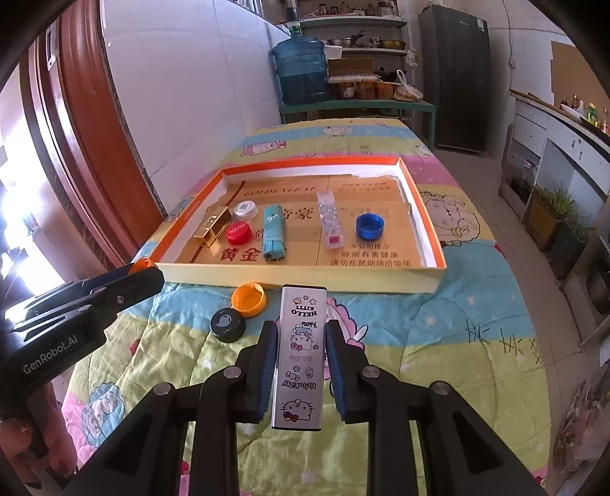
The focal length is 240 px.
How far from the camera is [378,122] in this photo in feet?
1.972

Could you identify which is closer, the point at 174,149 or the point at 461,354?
the point at 461,354

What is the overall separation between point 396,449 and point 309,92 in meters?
1.311

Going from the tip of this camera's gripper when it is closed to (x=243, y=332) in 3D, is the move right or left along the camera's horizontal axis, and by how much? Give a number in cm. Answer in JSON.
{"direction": "left", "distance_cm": 5.1}

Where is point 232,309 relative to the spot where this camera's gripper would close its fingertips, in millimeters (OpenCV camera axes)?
(-61, 0, 63)

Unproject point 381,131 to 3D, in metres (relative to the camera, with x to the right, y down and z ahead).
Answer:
(0.211, -0.364, 0.528)

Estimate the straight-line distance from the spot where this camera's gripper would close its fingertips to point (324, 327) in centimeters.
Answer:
1.5

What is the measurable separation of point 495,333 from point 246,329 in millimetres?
217

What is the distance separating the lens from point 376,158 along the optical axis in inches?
12.39

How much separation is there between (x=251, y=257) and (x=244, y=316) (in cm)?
7.4

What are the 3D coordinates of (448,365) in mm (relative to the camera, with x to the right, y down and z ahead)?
(109, 74, 139)

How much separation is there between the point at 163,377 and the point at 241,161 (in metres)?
0.452

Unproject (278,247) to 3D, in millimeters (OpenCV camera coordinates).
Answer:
(-24, -19, 231)

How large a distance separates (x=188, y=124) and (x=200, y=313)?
421 millimetres

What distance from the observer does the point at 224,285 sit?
8.71 inches

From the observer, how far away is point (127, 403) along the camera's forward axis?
142 millimetres

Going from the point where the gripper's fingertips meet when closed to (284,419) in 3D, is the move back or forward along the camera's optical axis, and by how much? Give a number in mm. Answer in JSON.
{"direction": "back", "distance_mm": 34}

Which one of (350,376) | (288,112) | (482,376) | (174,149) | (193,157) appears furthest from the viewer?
(288,112)

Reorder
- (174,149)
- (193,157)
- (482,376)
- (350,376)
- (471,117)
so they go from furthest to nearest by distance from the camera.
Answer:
(471,117) > (193,157) > (174,149) > (482,376) > (350,376)

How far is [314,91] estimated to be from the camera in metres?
0.951

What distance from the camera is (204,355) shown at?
17.7 centimetres

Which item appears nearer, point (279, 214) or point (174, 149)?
point (279, 214)

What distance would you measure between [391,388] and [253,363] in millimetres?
50

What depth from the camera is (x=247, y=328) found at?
189 mm

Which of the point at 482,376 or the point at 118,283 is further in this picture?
the point at 482,376

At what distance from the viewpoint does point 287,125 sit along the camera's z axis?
682mm

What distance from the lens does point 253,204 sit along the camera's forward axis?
0.294 metres
